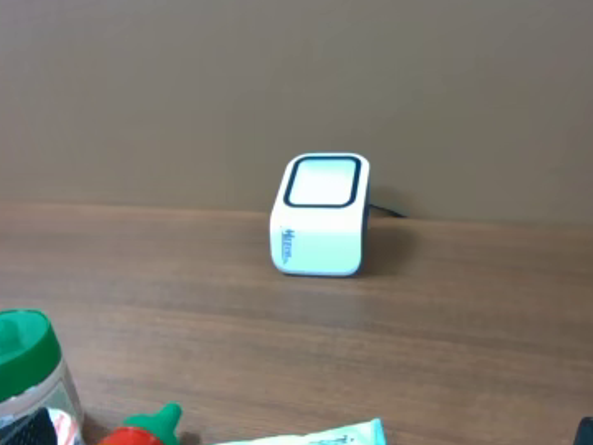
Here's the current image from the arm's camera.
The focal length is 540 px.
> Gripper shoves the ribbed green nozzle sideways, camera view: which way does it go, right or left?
Left
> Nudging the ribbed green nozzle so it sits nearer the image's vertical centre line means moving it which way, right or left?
Right
